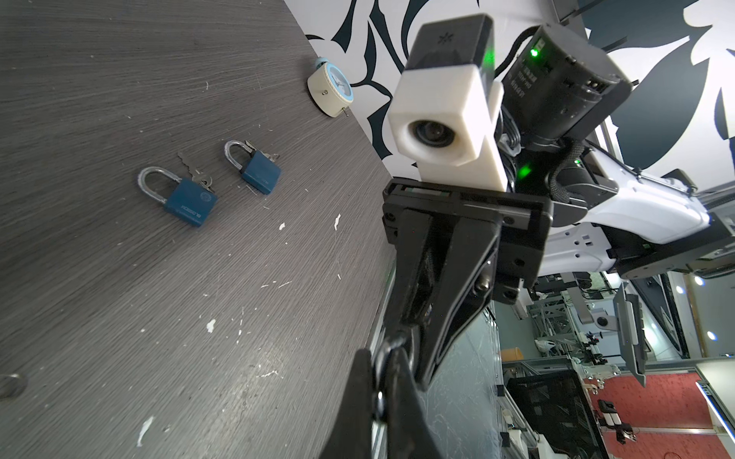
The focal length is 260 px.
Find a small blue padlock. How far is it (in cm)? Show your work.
Location: (258, 173)
Endpoints: (243, 179), (257, 149)
Size in pixels = sqrt((257 - 243)**2 + (179 - 149)**2) = 33 px
True size ~ 4.4 cm
Depth = focal length * true size / size in pixels = 260 * 4.4 / 33 = 34.7 cm
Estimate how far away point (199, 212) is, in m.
0.254
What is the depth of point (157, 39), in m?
0.294
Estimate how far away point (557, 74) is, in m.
0.153
